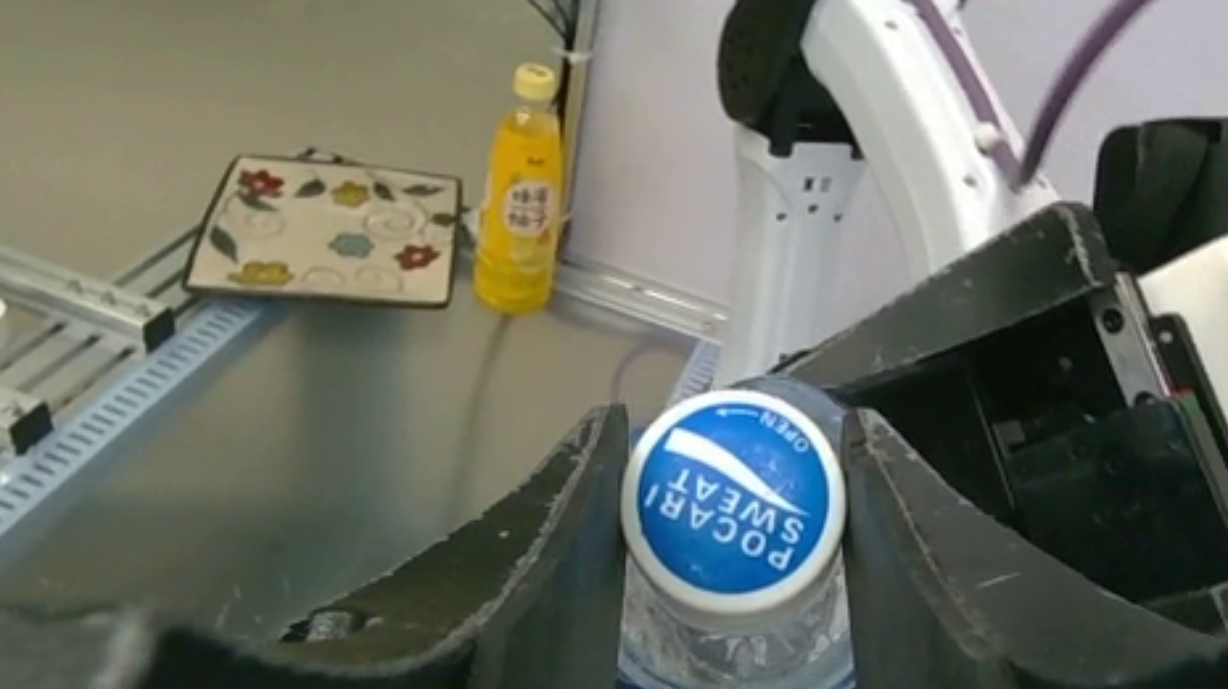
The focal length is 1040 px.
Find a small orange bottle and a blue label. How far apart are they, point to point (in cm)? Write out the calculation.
Small orange bottle: pixel (526, 167), depth ≈ 82.3 cm
Blue label: pixel (730, 492), depth ≈ 13.1 cm
Offset across the image ≈ 21.9 cm
Depth offset = 82.3 - 13.1 = 69.2 cm
Straight-line distance = √(offset across the image² + depth offset²) = √(21.9² + 69.2²) = 72.6 cm
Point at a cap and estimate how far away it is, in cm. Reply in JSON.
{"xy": [537, 83], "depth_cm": 80.7}
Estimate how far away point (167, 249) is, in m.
0.872
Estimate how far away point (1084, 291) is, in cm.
20.9
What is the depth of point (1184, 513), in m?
0.201
